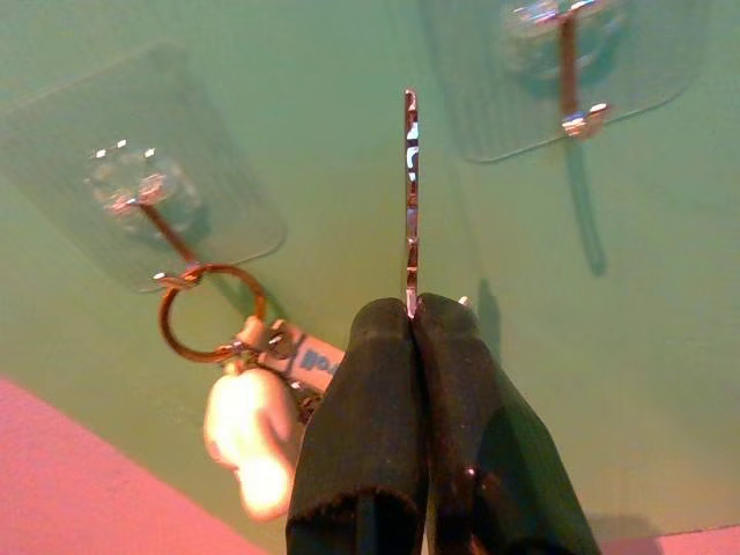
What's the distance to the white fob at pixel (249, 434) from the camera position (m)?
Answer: The white fob at pixel (249, 434) sits about 0.117 metres away.
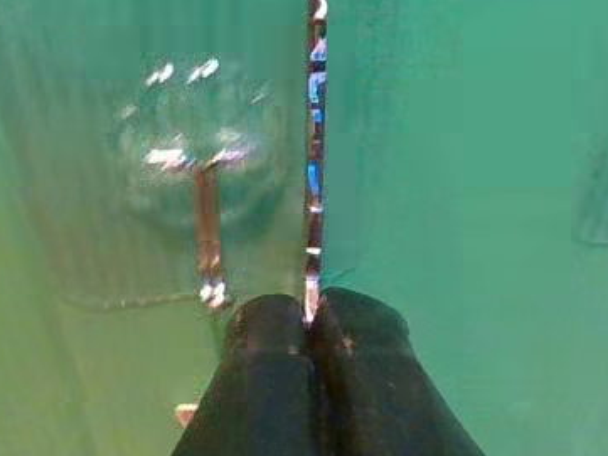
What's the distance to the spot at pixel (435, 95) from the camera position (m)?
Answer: The spot at pixel (435, 95) sits about 0.108 metres away.
